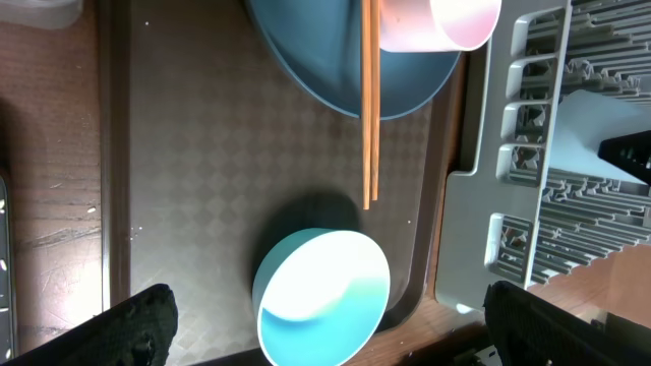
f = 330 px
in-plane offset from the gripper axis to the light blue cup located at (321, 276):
Left: 0.5 cm and down: 13.7 cm.
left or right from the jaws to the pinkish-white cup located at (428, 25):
Right.
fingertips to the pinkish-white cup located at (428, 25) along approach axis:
17.2 cm.
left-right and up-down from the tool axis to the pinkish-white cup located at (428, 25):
Right: 6.8 cm and up: 7.0 cm.
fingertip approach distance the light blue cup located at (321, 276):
16.4 cm.
